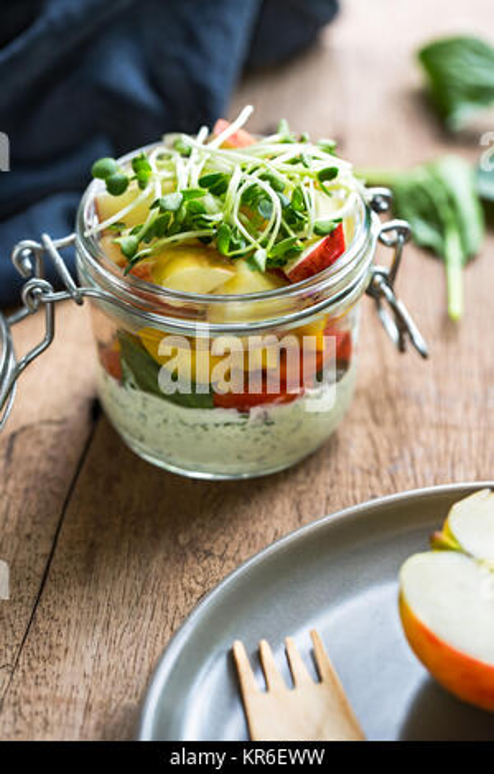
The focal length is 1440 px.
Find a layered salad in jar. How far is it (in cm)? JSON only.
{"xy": [236, 295], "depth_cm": 41.2}
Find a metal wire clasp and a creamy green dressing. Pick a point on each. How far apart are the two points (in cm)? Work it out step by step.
Metal wire clasp: pixel (387, 280), depth ≈ 46.9 cm
Creamy green dressing: pixel (224, 428), depth ≈ 43.8 cm
Difference in the image plane ≈ 7.1 cm
Depth difference = 46.9 - 43.8 = 3.1 cm
Distance = √(difference in the image plane² + depth difference²) = √(7.1² + 3.1²) = 7.7 cm
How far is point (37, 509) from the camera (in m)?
0.458
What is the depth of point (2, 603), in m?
0.429
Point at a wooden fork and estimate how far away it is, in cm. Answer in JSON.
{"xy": [295, 702], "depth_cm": 38.7}
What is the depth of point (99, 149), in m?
0.574
